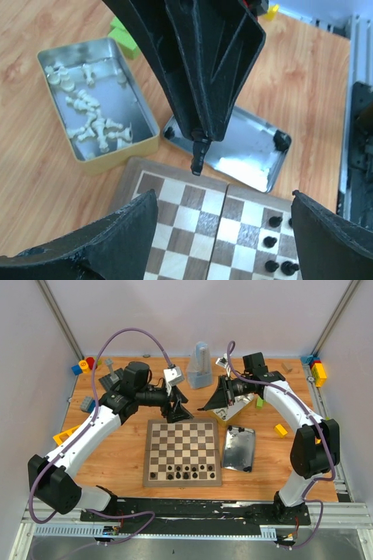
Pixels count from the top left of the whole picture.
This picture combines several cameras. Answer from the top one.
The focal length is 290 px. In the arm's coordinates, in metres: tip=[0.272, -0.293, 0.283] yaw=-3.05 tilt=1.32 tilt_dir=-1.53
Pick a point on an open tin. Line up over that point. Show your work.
Open tin: pixel (146, 126)
Going straight down, the gripper lands at: (191, 255)
Error right in the picture ≈ -0.079 m
Error up in the picture ≈ 0.192 m
Picture right, in the arm's axes = (cos(yaw), sin(yaw)) = (cos(-3.05), sin(-3.05)) = (-0.996, -0.091)
Picture up, in the arm's axes = (-sin(yaw), cos(yaw)) = (0.091, -0.996)
Move = error right × picture right + error up × picture up = -0.079 × (-0.996, -0.091) + 0.192 × (0.091, -0.996) = (0.096, -0.184) m
Goal = tip + move = (0.272, -0.293) + (0.096, -0.184) = (0.368, -0.477) m
Length of the move = √(0.096² + (-0.184)²) = 0.208 m
Lined up before the move (within 0.02 m)? 0.208 ≥ 0.02, so no
